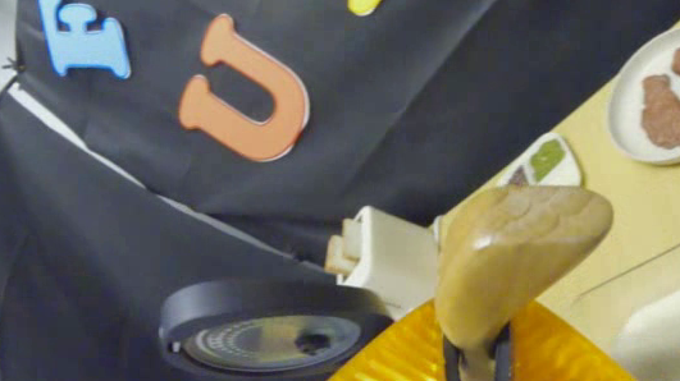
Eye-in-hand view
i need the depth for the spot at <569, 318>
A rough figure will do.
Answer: Maybe 40 centimetres.
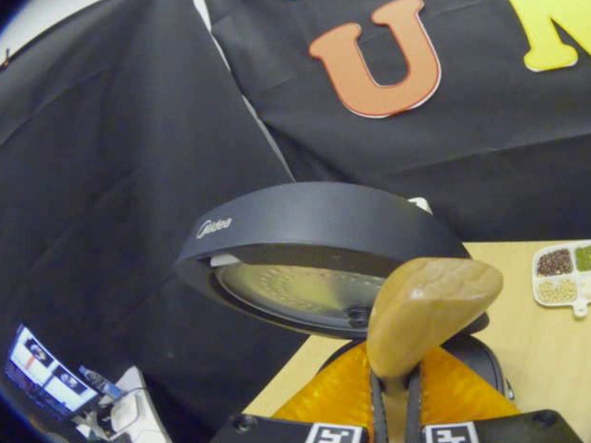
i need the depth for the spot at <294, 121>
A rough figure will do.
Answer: Maybe 84 centimetres.
